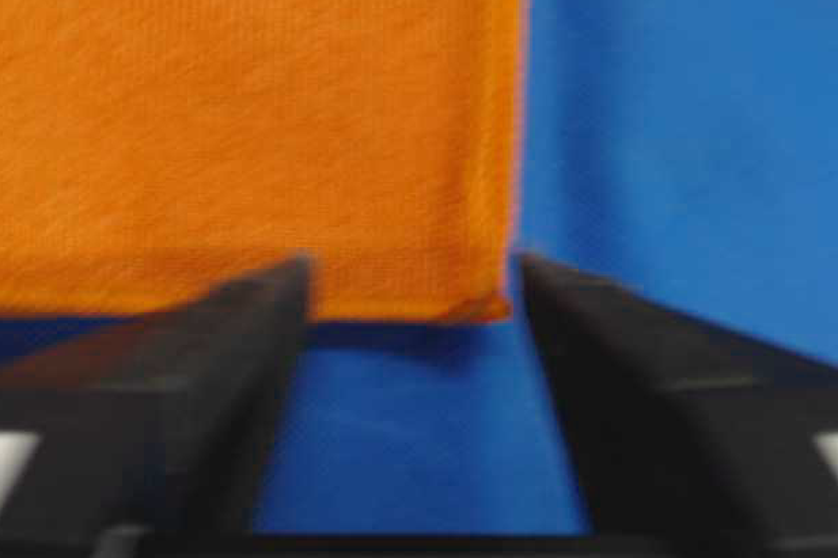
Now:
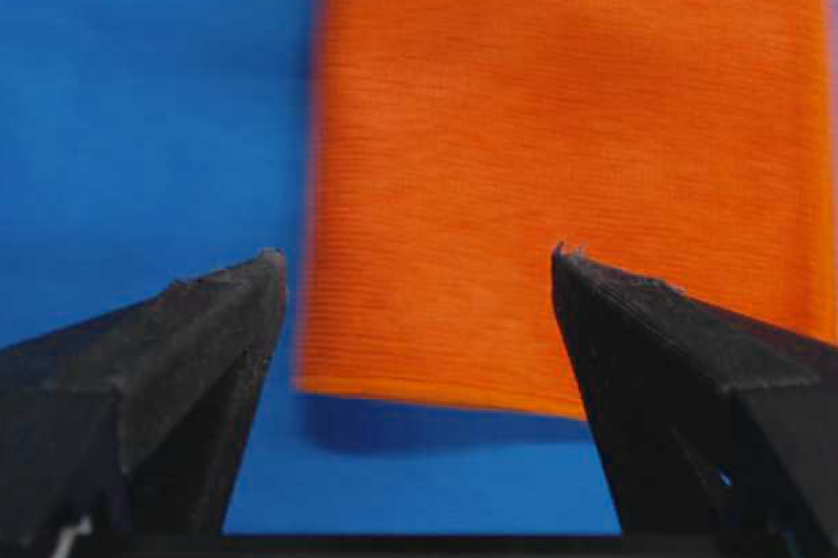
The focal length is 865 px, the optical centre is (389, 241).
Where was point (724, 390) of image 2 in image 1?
on the gripper
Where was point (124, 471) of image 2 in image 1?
on the gripper
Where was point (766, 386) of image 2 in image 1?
on the gripper
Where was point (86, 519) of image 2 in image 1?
on the gripper
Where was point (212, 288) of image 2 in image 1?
on the gripper
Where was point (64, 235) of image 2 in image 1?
out of view
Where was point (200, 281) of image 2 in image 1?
on the gripper
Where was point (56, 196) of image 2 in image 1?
out of view
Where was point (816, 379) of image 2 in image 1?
on the gripper
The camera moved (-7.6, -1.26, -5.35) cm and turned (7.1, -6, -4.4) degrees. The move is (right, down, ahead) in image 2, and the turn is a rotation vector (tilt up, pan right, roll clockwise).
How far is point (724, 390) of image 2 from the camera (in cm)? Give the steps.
In image 1: it moves with the camera, so can't triangulate
Depth ≈ 9.5 cm
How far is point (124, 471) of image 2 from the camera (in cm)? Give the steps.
In image 1: it moves with the camera, so can't triangulate
Depth ≈ 9.1 cm
